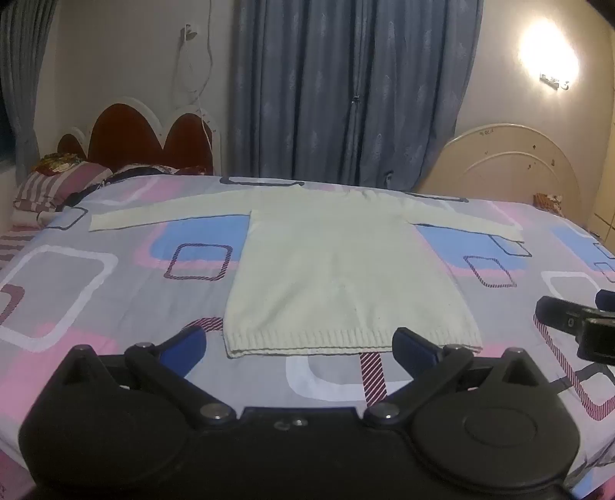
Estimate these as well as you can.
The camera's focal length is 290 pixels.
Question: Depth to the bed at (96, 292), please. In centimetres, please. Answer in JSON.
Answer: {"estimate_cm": 38.8}

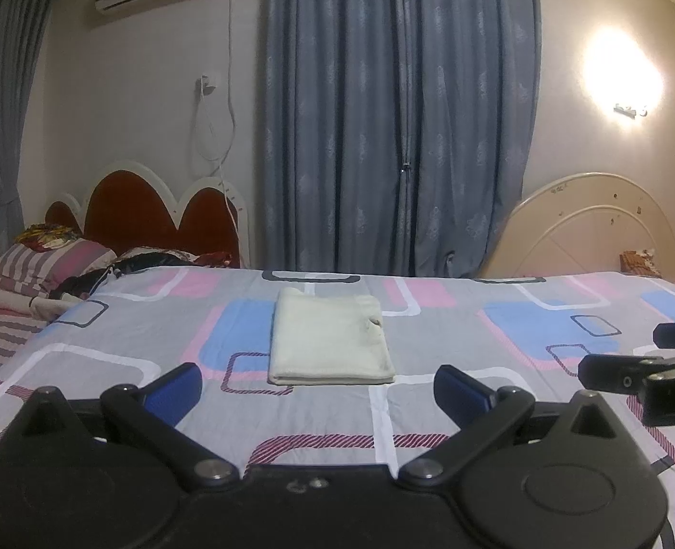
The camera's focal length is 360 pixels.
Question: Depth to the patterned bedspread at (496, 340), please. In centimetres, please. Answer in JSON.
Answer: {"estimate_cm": 63.1}

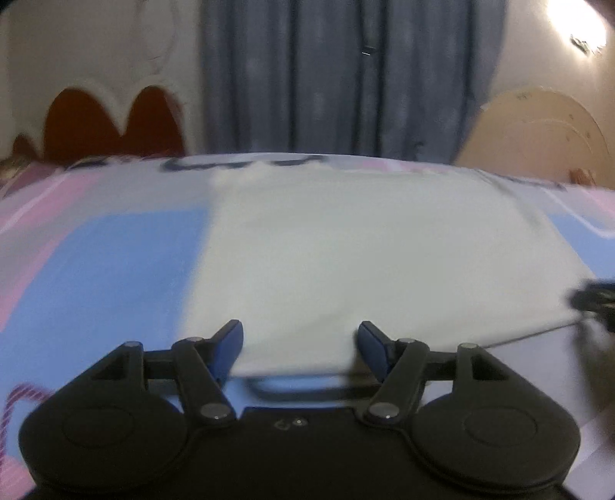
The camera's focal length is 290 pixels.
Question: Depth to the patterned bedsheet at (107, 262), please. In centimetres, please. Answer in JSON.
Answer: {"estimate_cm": 21.3}

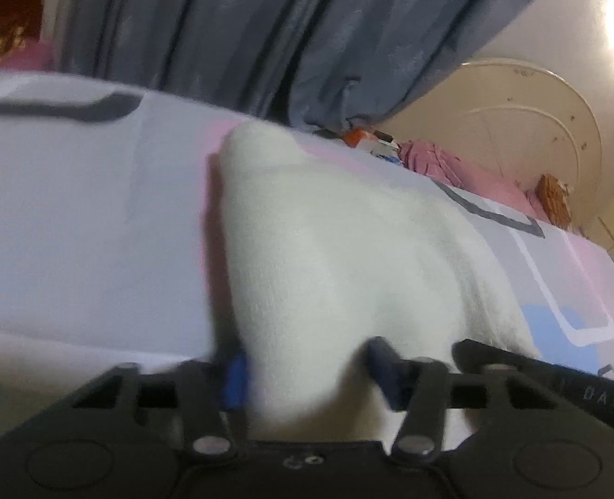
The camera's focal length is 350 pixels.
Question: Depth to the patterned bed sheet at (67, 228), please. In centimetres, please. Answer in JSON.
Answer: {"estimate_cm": 15.2}

